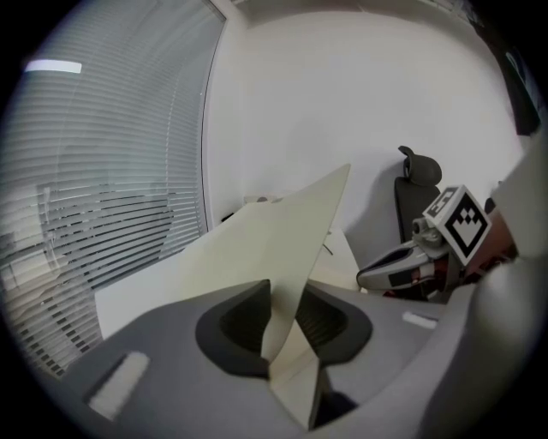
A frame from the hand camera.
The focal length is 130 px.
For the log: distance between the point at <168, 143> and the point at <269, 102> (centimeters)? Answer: My estimate is 61.2 cm.
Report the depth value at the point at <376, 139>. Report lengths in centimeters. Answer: Around 49.7 cm.
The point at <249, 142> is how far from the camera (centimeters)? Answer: 72.5 cm.
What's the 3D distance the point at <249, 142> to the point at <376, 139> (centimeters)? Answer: approx 71.4 cm
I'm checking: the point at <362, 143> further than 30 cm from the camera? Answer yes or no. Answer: yes
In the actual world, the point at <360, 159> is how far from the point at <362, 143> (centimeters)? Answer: roughly 8.7 cm
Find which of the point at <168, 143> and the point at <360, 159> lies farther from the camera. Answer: The point at <360, 159> is more distant.
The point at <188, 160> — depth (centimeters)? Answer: About 47.6 cm from the camera.
